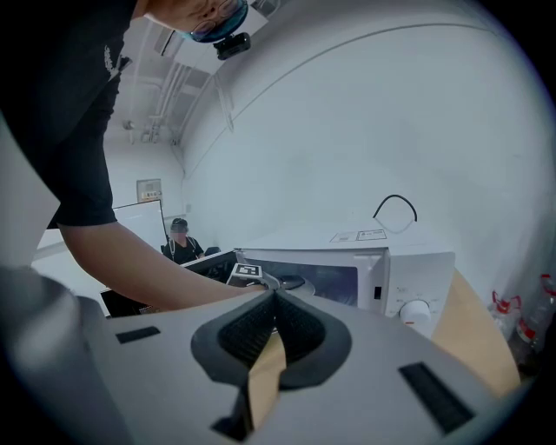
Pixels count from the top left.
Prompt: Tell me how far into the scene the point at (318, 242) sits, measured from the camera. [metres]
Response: 0.230 metres

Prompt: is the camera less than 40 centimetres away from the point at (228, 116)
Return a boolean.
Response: false

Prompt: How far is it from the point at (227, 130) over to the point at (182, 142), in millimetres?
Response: 1657 millimetres

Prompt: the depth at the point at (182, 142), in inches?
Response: 76.3 inches

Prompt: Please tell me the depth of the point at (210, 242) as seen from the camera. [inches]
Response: 67.9 inches

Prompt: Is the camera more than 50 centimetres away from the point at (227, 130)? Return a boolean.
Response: true

